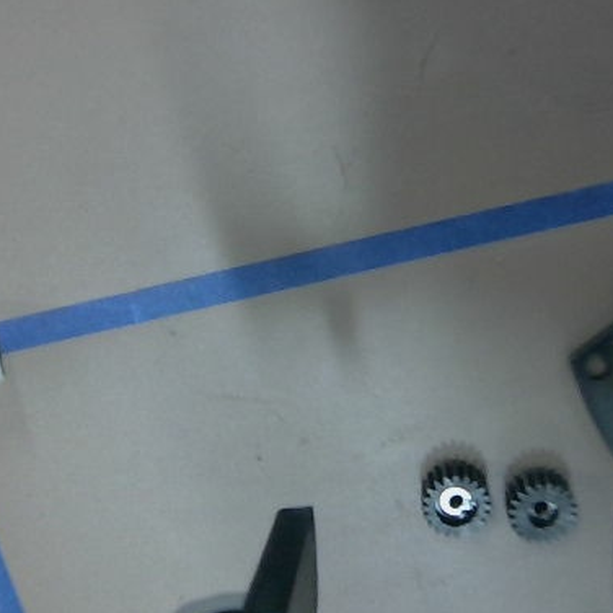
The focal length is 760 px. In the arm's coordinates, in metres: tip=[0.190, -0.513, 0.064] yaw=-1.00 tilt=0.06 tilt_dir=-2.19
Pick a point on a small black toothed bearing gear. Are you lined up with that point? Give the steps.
Small black toothed bearing gear: at (457, 502)
Spot straight below the gripper: (442, 415)
Offset right in the picture ≈ 0.004 m
Offset up in the picture ≈ -0.029 m
Picture right, in the arm's axes = (cos(yaw), sin(yaw)) = (cos(-1.00), sin(-1.00)) = (0.540, -0.841)
Picture up, in the arm's axes = (-sin(yaw), cos(yaw)) = (0.841, 0.540)
Move = offset right · picture right + offset up · picture up = 0.004 · (0.540, -0.841) + (-0.029) · (0.841, 0.540) = (-0.022, -0.019) m
Target = tip + move = (0.190, -0.513) + (-0.022, -0.019) = (0.168, -0.532) m
Distance to move = √((-0.022)² + (-0.019)²) = 0.029 m
Lined up (within 0.02 m)? 0.029 ≥ 0.02, so no
